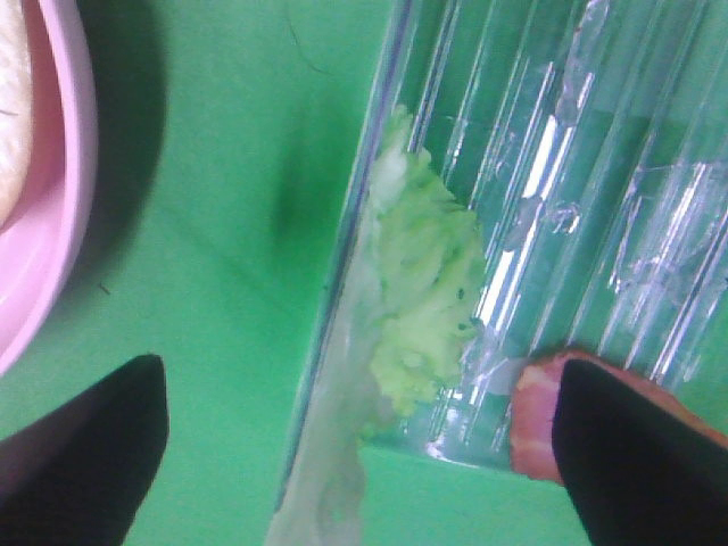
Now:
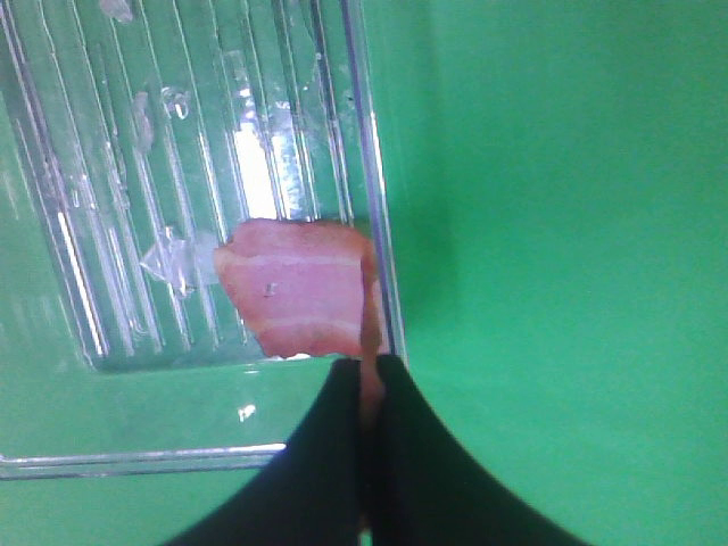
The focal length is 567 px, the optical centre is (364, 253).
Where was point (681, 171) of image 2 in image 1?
out of view
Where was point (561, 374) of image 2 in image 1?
out of view
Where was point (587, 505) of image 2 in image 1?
out of view
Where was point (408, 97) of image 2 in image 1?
out of view
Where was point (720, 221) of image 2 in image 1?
out of view
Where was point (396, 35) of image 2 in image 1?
out of view
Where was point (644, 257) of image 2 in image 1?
out of view
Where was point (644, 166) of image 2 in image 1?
out of view
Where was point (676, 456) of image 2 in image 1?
out of view
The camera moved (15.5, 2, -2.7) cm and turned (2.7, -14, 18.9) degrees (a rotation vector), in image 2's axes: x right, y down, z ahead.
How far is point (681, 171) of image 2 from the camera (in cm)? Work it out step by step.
In image 1: out of view, so can't triangulate
Depth ≈ 18.3 cm
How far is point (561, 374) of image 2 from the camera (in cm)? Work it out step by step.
In image 1: out of view, so can't triangulate
Depth ≈ 20.7 cm
